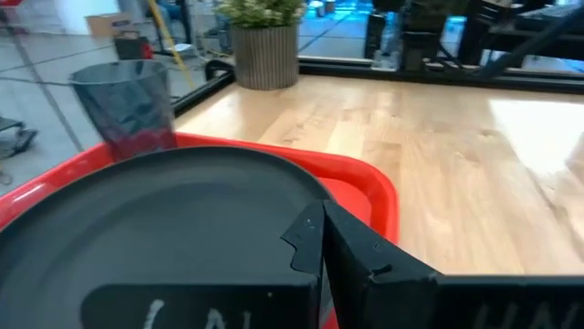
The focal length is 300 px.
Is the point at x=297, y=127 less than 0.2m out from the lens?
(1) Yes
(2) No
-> 2
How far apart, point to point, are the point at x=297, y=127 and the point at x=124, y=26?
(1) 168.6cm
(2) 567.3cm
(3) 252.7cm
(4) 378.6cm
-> 2
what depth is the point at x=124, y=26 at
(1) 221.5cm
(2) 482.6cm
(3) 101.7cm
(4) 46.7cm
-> 2
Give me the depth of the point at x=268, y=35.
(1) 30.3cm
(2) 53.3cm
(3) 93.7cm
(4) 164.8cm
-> 2
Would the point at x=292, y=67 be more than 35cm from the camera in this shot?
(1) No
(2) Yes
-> 2
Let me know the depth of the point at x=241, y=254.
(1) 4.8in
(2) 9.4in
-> 2
